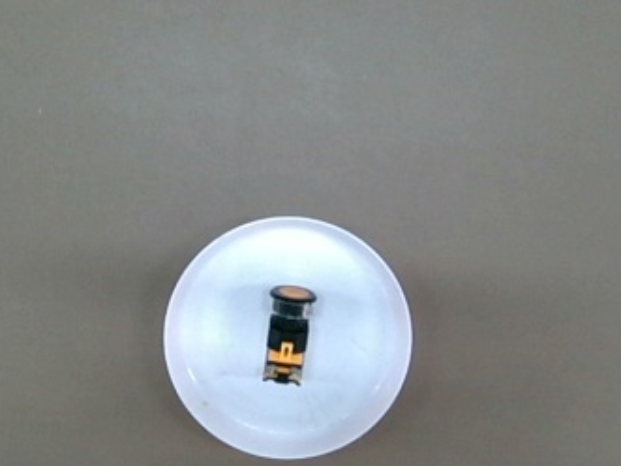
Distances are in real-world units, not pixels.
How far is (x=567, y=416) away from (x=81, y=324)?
38.5 cm

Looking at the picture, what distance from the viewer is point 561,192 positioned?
0.552 metres

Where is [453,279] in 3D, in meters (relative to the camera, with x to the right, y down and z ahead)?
(0.107, 0.036, 0.555)

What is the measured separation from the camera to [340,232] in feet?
1.751

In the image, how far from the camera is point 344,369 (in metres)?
0.555

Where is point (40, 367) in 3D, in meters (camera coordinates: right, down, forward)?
(-0.211, 0.105, 0.552)

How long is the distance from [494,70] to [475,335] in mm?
197

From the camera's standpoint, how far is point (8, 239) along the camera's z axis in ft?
1.782

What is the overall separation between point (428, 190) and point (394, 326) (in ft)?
0.342

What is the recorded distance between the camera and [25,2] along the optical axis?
0.529 meters

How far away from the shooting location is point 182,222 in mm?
546

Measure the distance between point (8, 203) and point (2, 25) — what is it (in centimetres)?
13.0

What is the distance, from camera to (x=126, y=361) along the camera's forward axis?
554mm

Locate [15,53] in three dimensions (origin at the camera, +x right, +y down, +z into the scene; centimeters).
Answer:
(-21.7, -13.1, 53.2)

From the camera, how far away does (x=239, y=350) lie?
1.807ft

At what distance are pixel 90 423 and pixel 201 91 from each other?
0.271 m

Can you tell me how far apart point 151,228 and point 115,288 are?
0.054m

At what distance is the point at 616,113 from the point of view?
1.799 ft
